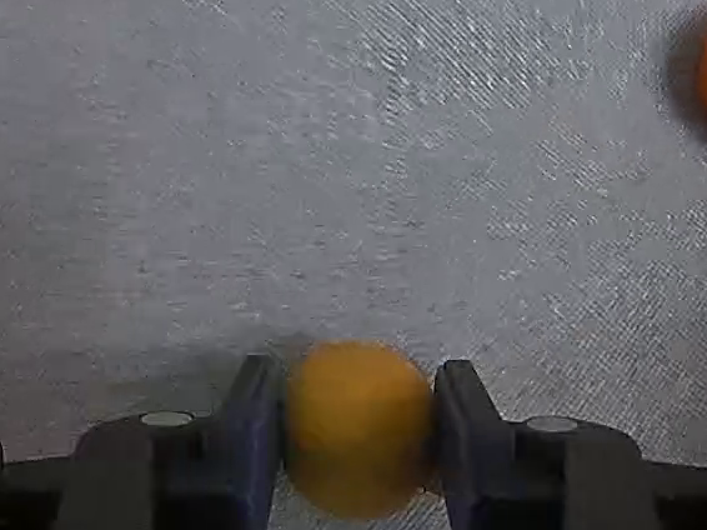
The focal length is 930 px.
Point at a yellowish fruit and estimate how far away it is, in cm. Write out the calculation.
Location: (356, 405)
Edges: (358, 343), (358, 519)
Span in pixels = 519 - 343 = 176 px
Actual span ~ 2.6 cm
Depth = focal length * actual span / span in pixels = 930 * 2.6 / 176 = 13.7 cm
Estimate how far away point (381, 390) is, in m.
0.129
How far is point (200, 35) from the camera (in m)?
0.208
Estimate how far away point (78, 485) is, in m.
0.085
